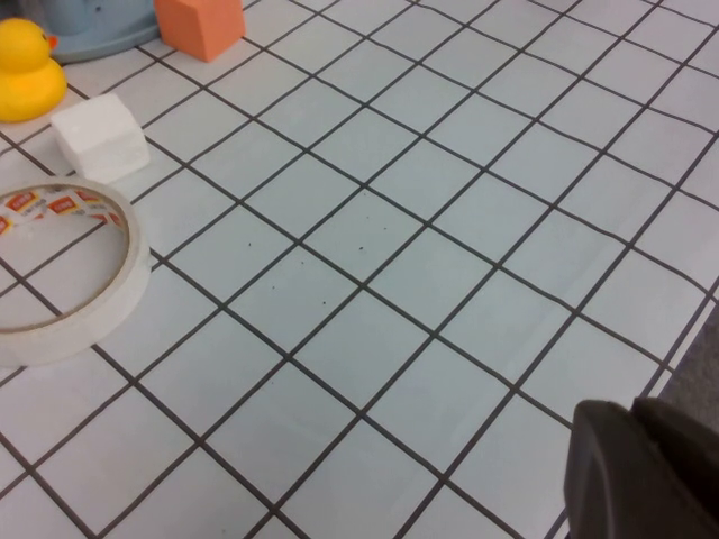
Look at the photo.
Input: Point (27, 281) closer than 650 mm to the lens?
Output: yes
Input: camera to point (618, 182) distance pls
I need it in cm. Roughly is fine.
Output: The depth is 35 cm.
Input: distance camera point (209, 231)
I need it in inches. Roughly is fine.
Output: 13 in or so.
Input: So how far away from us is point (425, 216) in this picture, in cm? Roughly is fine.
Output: 34 cm from the camera.
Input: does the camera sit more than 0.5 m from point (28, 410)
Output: no
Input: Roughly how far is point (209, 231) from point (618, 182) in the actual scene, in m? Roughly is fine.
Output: roughly 0.21 m
